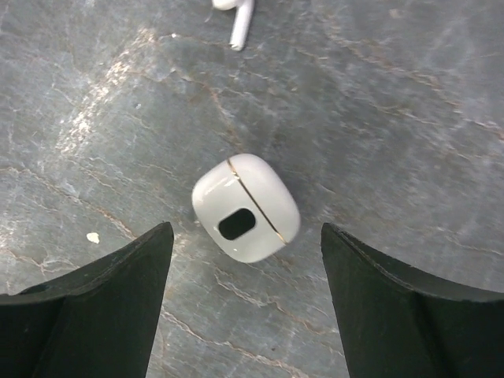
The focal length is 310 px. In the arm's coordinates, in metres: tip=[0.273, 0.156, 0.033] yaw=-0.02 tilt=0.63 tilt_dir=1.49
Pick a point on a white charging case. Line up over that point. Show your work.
White charging case: pixel (244, 205)
Going straight down, the gripper lands at: (246, 232)
Offset right in the picture ≈ -0.001 m
Offset up in the picture ≈ 0.014 m
Picture right, in the arm's axes = (cos(yaw), sin(yaw)) = (cos(-0.02), sin(-0.02)) = (1.000, -0.020)
Picture up, in the arm's axes = (-sin(yaw), cos(yaw)) = (0.020, 1.000)
Move = offset right × picture right + offset up × picture up = -0.001 × (1.000, -0.020) + 0.014 × (0.020, 1.000) = (-0.001, 0.014) m
Goal = tip + move = (0.273, 0.156) + (-0.001, 0.014) = (0.272, 0.170) m
Distance to move = √((-0.001)² + 0.014²) = 0.014 m
Lined up to begin with (within 0.02 m)? 0.014 < 0.02, so yes
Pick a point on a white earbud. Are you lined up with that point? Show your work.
White earbud: pixel (242, 27)
Going straight down, the gripper lands at: (246, 232)
Offset right in the picture ≈ -0.001 m
Offset up in the picture ≈ 0.095 m
Picture right, in the arm's axes = (cos(yaw), sin(yaw)) = (cos(-0.02), sin(-0.02)) = (1.000, -0.020)
Picture up, in the arm's axes = (-sin(yaw), cos(yaw)) = (0.020, 1.000)
Move = offset right × picture right + offset up × picture up = -0.001 × (1.000, -0.020) + 0.095 × (0.020, 1.000) = (0.001, 0.095) m
Goal = tip + move = (0.273, 0.156) + (0.001, 0.095) = (0.274, 0.251) m
Distance to move = √(0.001² + 0.095²) = 0.095 m
Lined up (within 0.02 m)? 0.095 ≥ 0.02, so no
